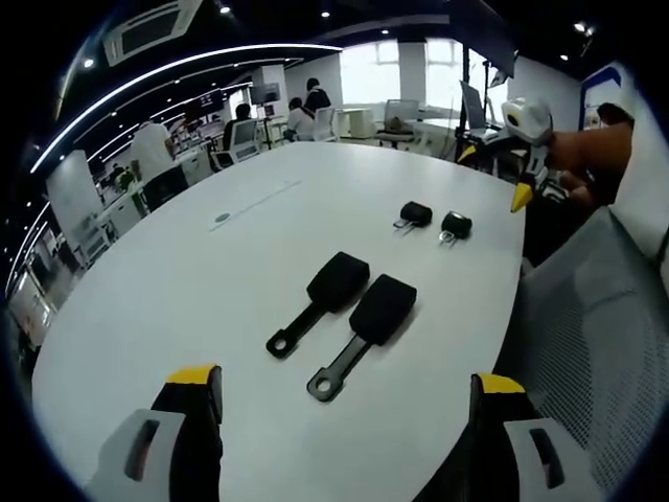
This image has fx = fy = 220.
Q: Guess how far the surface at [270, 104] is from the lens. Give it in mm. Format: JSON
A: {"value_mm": 3315}
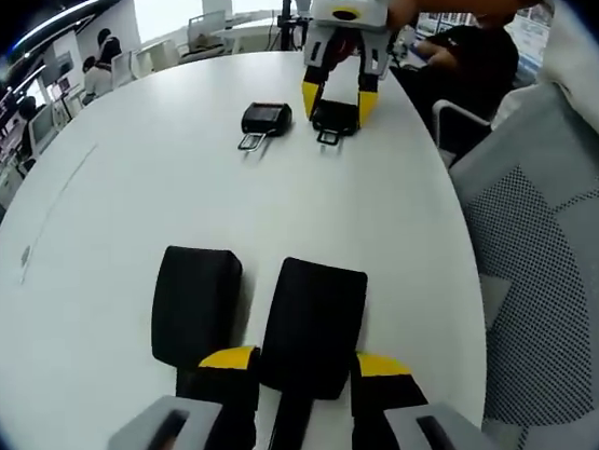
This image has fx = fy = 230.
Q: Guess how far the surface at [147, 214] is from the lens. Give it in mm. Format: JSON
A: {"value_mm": 188}
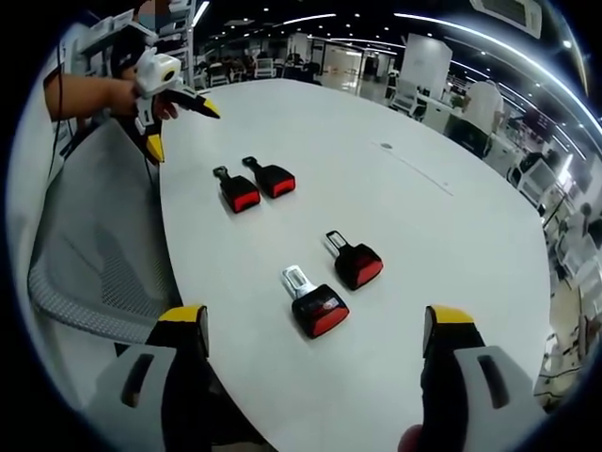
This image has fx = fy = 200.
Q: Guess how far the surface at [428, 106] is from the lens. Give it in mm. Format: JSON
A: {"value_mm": 2242}
